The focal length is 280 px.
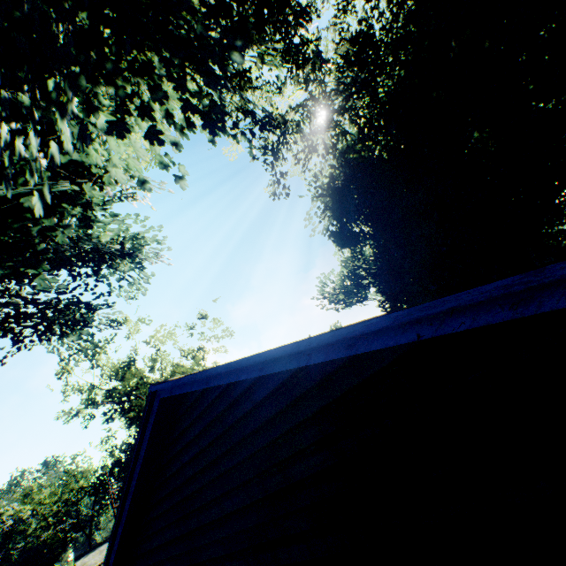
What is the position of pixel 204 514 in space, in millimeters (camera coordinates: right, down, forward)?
(-1229, 3633, 4445)

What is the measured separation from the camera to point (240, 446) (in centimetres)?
380

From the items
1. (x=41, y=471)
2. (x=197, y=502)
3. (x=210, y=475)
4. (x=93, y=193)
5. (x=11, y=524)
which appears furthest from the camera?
(x=41, y=471)

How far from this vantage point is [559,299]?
1303 mm

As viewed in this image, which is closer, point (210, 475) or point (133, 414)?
point (210, 475)

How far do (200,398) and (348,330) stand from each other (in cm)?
342

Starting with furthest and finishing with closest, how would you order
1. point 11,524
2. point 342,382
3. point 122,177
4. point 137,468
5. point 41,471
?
point 41,471, point 11,524, point 122,177, point 137,468, point 342,382

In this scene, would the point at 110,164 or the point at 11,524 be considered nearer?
the point at 110,164

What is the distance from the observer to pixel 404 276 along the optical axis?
50.9ft

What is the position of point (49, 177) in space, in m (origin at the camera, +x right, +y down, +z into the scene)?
(-9.63, -4.35, 11.66)

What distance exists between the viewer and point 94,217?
1608cm

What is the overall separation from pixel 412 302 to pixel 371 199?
385 inches

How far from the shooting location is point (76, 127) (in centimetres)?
558

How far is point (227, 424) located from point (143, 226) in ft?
73.7

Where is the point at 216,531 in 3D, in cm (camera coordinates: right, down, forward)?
(-100, 372, 423)

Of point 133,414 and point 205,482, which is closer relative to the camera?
point 205,482

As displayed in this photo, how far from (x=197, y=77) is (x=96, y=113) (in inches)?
176

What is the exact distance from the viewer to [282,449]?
3258mm

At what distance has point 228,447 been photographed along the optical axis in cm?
398

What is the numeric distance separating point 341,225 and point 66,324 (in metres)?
19.3

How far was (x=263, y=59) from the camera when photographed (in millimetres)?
9320

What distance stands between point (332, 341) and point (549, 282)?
4.01ft

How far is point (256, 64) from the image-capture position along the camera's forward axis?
8.28 metres
